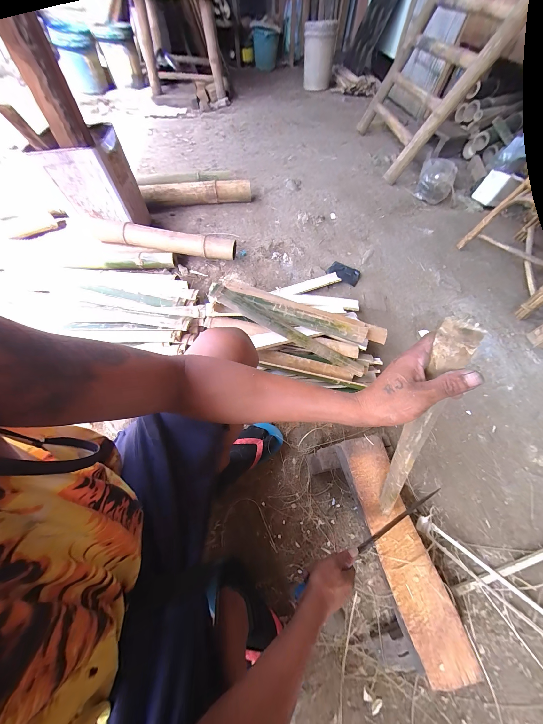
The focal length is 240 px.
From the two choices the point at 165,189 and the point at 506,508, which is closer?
the point at 506,508

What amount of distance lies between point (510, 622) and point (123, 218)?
5.798 ft

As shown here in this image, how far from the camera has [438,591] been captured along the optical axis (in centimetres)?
47.3

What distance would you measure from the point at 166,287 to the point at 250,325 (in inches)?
15.09

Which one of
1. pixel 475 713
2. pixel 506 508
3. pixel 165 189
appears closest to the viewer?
pixel 475 713

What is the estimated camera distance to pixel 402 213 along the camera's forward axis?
133.0cm

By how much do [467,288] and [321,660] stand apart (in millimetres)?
1300

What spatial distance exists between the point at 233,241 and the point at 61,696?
40.02 inches

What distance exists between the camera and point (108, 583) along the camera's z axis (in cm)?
24.3

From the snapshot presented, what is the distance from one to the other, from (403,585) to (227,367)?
0.596m

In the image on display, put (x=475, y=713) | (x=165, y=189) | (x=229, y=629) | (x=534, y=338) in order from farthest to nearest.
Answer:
(x=165, y=189) > (x=534, y=338) > (x=475, y=713) > (x=229, y=629)

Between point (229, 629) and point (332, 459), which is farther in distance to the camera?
point (332, 459)

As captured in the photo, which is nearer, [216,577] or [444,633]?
[444,633]

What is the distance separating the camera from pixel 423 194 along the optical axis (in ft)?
4.357

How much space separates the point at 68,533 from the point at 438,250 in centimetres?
150.2

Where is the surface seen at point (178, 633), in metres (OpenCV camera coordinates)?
(-0.122, 0.357, 0.309)

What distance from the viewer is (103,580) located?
23.6 centimetres

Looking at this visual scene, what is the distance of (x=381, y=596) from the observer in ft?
1.814

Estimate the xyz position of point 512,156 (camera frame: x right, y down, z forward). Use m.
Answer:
(1.474, -1.258, 1.440)

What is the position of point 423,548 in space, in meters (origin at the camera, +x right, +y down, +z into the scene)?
(0.333, 0.408, 0.515)

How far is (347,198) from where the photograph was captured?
4.345 ft

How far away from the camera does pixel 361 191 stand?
4.569ft

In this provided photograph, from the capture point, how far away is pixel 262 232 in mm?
1194
